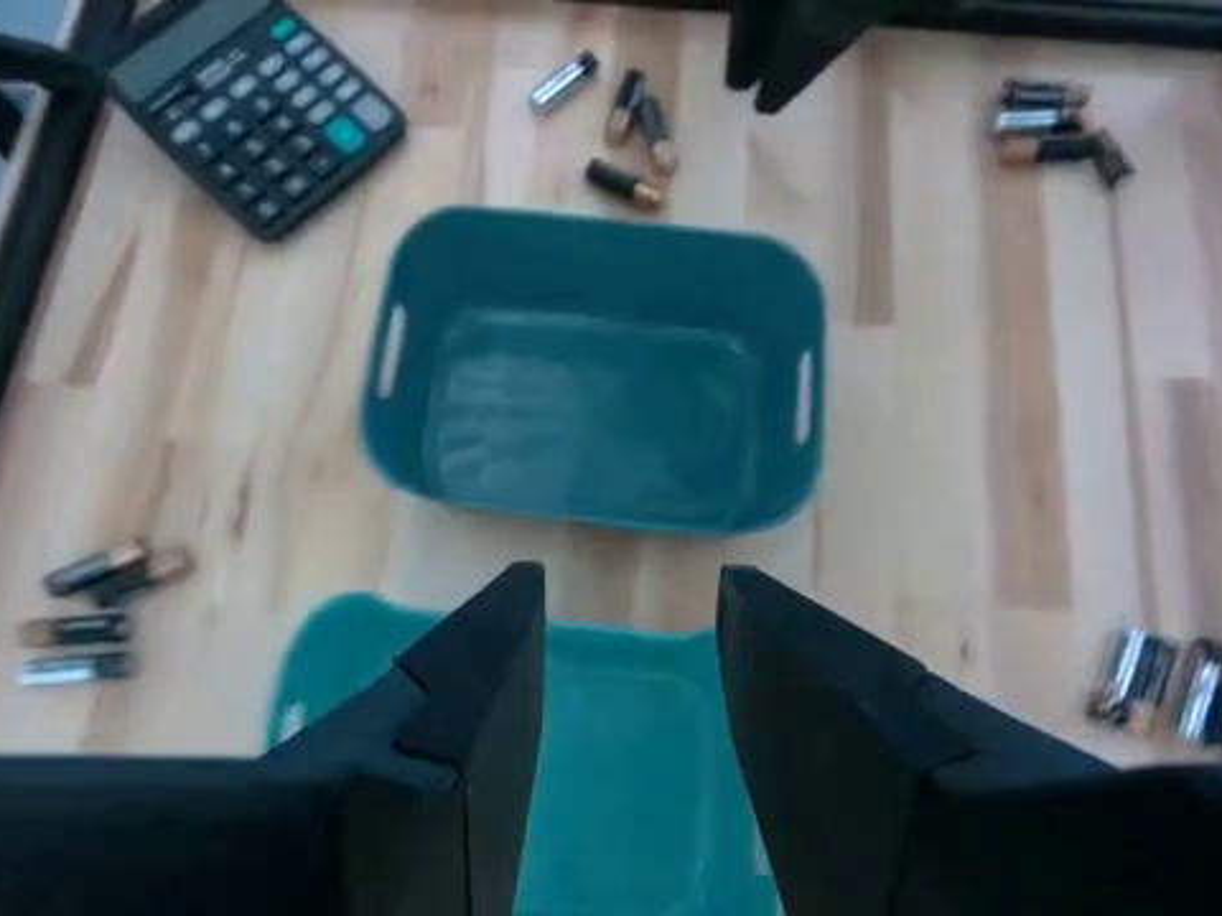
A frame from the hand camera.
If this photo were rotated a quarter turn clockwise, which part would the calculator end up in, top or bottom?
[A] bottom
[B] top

B

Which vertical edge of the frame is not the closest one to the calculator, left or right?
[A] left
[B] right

B

